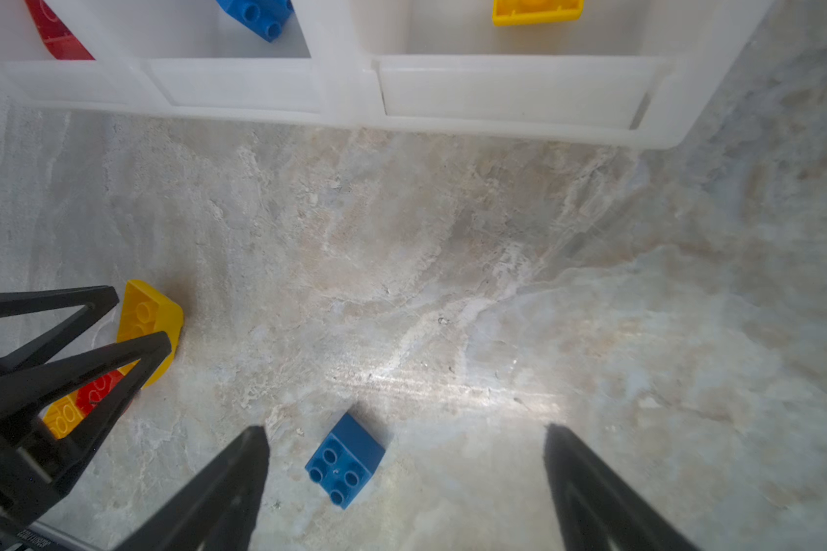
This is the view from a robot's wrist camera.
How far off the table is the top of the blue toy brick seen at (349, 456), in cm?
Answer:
2.3 cm
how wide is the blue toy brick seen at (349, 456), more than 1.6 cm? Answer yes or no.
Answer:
yes
